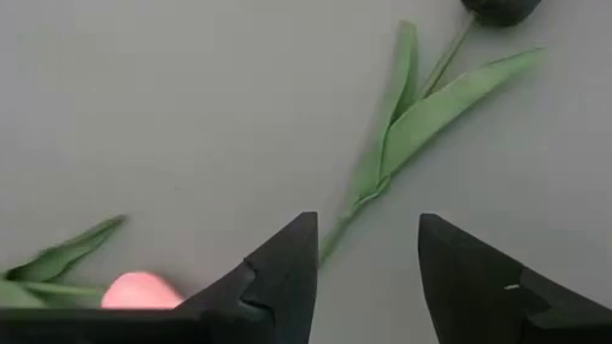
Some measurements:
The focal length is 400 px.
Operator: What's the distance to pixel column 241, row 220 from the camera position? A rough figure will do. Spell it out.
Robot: Twenty-one centimetres.
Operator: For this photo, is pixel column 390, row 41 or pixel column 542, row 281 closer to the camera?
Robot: Pixel column 542, row 281.
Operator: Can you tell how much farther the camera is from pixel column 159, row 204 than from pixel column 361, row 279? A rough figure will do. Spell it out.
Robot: Four centimetres.
